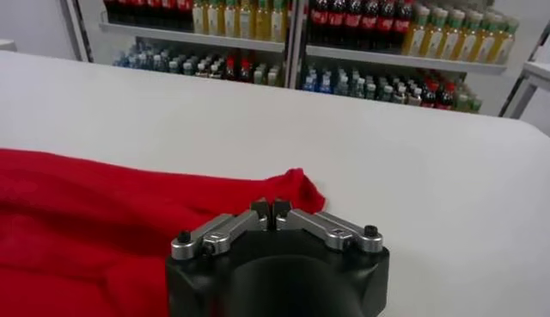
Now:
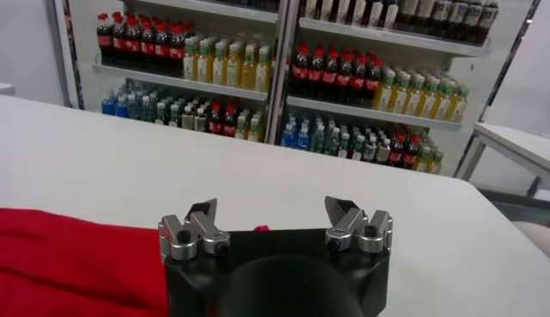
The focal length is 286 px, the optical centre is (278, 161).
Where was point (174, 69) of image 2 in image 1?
[183, 22]
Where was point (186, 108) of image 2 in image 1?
[200, 66]
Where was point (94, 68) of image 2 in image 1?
[101, 27]
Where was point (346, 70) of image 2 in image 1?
[372, 10]
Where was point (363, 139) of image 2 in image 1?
[390, 89]
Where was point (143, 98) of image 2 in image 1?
[155, 57]
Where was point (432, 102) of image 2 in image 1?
[472, 43]
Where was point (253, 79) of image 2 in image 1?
[268, 28]
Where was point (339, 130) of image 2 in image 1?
[364, 81]
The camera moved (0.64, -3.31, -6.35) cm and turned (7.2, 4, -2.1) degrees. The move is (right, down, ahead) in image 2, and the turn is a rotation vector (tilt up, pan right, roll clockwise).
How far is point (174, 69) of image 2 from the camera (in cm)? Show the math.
Same point in image 1: (183, 22)
Lens distortion: small
Without the rotation = (183, 22) rotated by (-7.2, -4, 2.1) degrees = (170, 58)
Disparity in y = 58 - 69 = -11 px
Pixels from centre = 58 - 161 = -103 px
Depth = (focal length * move down - pixels from centre * move ahead) / disparity = (286 * (-3.31) - (-103) * (-6.35)) / (-11) = (-946.66 - 654.05) / (-11) = -1600.71 / (-11) = 145.5 cm
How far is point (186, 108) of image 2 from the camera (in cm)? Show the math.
Same point in image 1: (200, 66)
Lens distortion: small
Without the rotation = (200, 66) rotated by (-7.2, -4, 2.1) degrees = (184, 100)
Disparity in y = 100 - 108 = -8 px, too small to triangulate
Depth ~ 148.3 cm
